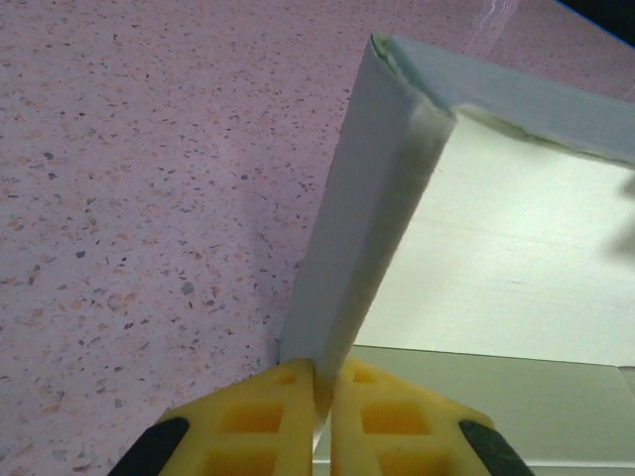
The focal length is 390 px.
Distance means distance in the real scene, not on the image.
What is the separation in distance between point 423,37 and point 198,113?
0.241m

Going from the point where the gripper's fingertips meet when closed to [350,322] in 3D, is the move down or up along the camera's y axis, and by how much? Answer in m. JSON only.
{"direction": "up", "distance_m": 0.019}

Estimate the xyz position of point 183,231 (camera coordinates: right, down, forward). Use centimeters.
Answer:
(-5.3, -0.2, 15.2)

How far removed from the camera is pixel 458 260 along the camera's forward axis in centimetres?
11.4

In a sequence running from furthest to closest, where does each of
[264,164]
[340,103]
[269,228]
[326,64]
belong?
[326,64], [340,103], [264,164], [269,228]

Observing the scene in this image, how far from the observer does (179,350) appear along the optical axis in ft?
0.407

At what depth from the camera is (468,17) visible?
1.347 feet

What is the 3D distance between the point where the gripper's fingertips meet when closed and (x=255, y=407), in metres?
0.026

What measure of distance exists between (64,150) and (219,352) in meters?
0.110

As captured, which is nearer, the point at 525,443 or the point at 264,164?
the point at 525,443

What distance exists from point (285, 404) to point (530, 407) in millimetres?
104

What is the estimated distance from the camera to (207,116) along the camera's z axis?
0.198 m

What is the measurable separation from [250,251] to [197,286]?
2.5cm

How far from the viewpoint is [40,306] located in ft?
0.397

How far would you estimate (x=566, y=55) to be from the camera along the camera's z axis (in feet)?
1.380

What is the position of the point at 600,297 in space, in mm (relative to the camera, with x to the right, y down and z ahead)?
(93, 19, 125)

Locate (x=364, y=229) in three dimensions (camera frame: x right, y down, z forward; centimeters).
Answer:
(0.8, -0.1, 6.2)

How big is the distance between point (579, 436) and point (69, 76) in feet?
0.866

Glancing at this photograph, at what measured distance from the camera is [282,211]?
17.2 cm

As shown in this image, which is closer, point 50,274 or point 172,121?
point 50,274

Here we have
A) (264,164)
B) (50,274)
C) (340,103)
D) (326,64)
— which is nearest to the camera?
(50,274)

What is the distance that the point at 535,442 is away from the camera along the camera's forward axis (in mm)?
124

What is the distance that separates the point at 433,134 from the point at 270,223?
0.397 ft

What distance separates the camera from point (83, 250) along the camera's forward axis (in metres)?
0.136

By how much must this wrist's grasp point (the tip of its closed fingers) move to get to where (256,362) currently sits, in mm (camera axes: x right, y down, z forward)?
(-22, 7, 35)

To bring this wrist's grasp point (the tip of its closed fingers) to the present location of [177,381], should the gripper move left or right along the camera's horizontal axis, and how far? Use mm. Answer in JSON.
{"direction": "left", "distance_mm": 45}

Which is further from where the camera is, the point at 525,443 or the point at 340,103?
the point at 340,103
